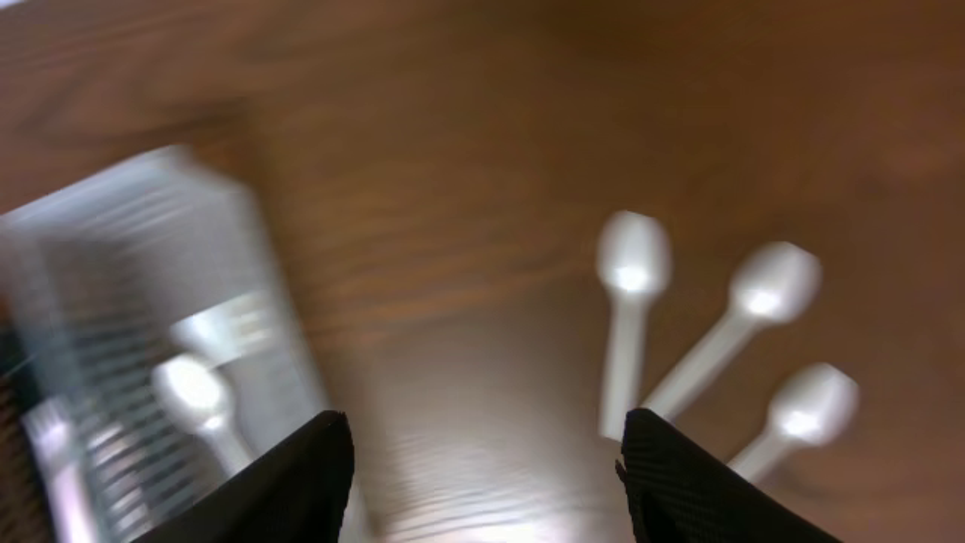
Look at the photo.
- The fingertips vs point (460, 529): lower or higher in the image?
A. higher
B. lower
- A
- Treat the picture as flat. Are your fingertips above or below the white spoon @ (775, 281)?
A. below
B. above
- A
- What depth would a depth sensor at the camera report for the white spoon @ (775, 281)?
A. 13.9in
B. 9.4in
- A
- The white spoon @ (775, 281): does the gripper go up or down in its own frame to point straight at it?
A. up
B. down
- B
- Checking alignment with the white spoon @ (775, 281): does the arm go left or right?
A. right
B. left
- A
